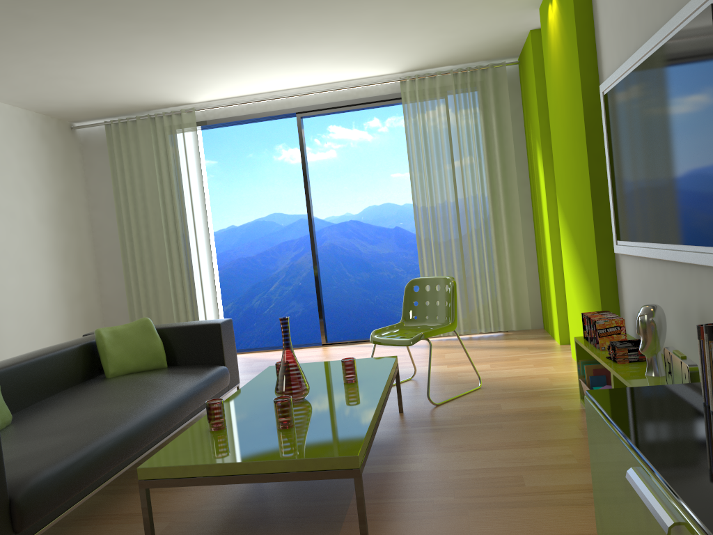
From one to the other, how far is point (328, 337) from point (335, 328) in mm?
235

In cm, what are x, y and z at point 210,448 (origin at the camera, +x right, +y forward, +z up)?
(-55, 234, -69)

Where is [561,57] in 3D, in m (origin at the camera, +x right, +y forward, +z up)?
(1.33, 4.00, 1.36)

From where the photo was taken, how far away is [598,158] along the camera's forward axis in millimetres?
3568

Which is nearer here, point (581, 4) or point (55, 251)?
point (581, 4)

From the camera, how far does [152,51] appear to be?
4.63 metres

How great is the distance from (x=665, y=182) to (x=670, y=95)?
1.19 feet

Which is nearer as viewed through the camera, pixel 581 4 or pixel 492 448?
pixel 492 448

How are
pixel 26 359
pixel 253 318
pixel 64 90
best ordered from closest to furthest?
pixel 26 359 → pixel 64 90 → pixel 253 318

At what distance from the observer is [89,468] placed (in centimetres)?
249

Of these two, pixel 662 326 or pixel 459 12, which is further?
pixel 459 12

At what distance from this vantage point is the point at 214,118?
6456mm

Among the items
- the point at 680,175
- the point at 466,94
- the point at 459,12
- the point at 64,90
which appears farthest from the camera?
the point at 466,94

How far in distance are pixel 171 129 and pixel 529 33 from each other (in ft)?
11.9

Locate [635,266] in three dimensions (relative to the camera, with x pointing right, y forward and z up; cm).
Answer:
(145, 321, 1)

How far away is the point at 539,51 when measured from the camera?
510cm

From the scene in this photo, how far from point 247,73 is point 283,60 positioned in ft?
1.46

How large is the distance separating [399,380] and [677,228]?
183 cm

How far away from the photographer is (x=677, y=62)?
231 cm

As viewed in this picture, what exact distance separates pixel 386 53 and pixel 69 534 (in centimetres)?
429

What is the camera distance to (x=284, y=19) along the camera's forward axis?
426cm

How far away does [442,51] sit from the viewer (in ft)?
17.8

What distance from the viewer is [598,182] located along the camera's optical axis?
3.57 meters
